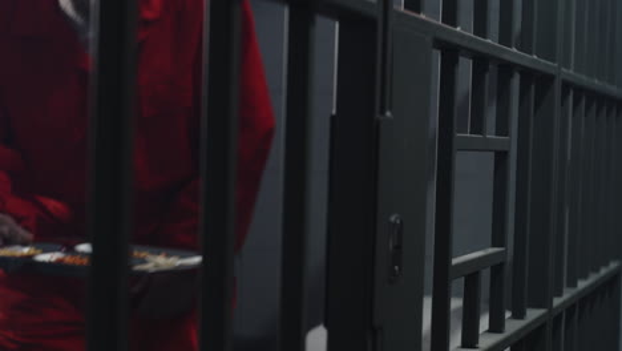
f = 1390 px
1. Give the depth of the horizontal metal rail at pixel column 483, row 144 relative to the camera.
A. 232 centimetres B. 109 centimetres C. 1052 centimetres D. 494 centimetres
D.
